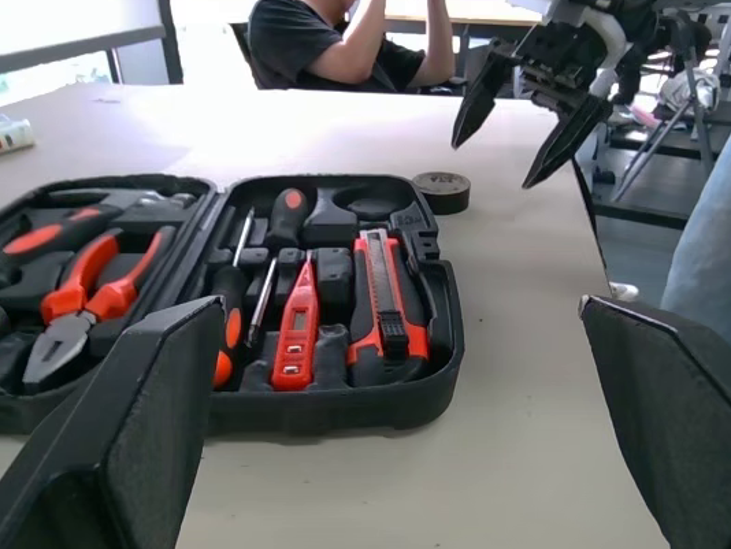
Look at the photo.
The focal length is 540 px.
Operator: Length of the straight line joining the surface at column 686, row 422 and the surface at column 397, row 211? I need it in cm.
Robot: 30.6 centimeters
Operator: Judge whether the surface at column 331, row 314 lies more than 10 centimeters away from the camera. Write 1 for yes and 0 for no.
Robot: 1
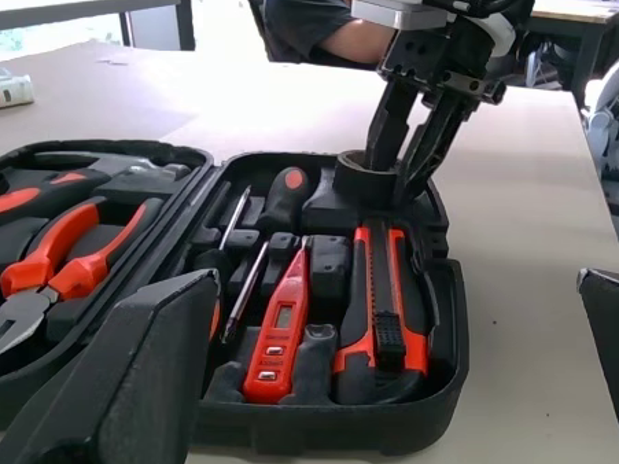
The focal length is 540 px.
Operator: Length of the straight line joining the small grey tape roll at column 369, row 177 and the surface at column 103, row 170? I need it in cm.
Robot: 17.9 centimeters
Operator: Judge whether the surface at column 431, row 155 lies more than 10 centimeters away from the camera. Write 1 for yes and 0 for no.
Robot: 1
